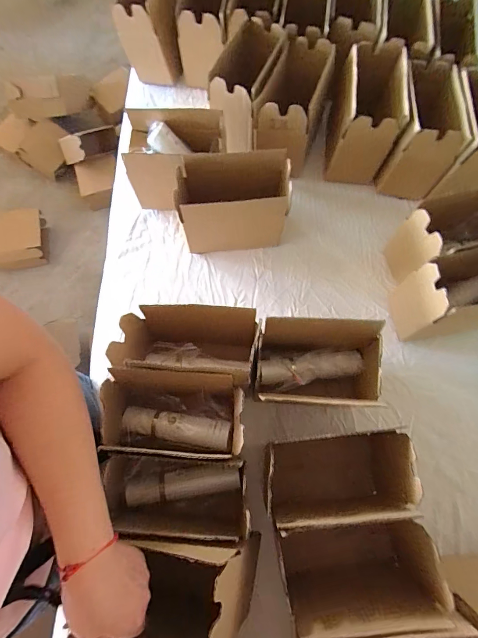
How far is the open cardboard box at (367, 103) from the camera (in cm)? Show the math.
Opposite edges: (371, 43), (359, 185)
True size: about 29.7 cm
Apparent size = sqrt((371 - 359)^2 + (185 - 43)^2) = 143 px
Focal length: about 340 px
Distance = focal length * true size / apparent size = 340 * 29.7 / 143 = 70.6 cm
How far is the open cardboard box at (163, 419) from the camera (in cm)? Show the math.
Opposite edges: (101, 408), (241, 418)
True size: about 21.2 cm
Apparent size = sqrt((241 - 101)^2 + (418 - 408)^2) = 140 px
Distance = focal length * true size / apparent size = 340 * 21.2 / 140 = 51.5 cm
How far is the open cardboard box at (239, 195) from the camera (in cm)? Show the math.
Opposite edges: (173, 201), (290, 201)
True size: about 22.1 cm
Apparent size = 290 - 173 = 117 px
Distance = focal length * true size / apparent size = 340 * 22.1 / 117 = 64.2 cm
